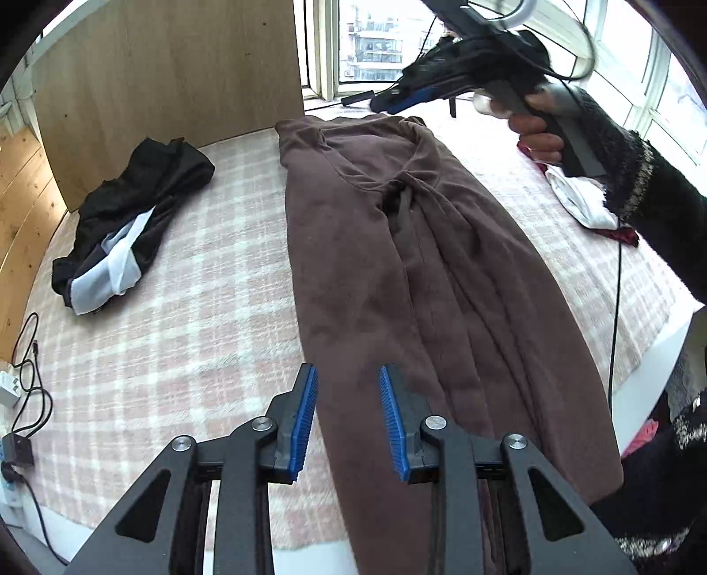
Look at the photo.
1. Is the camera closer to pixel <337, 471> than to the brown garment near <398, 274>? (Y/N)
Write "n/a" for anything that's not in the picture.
Y
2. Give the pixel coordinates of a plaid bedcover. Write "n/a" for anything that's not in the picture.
<186, 336>
